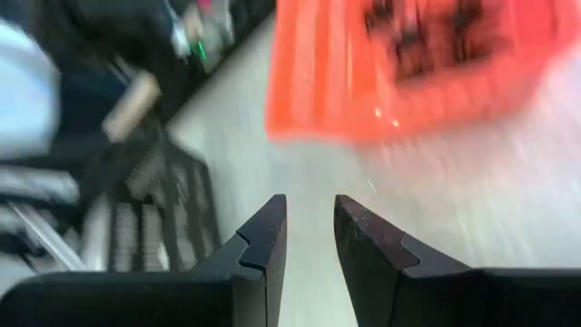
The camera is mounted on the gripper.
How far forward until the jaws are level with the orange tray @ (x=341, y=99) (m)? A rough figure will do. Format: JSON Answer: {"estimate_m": 0.08}
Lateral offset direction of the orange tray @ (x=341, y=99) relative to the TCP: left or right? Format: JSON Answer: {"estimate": "right"}
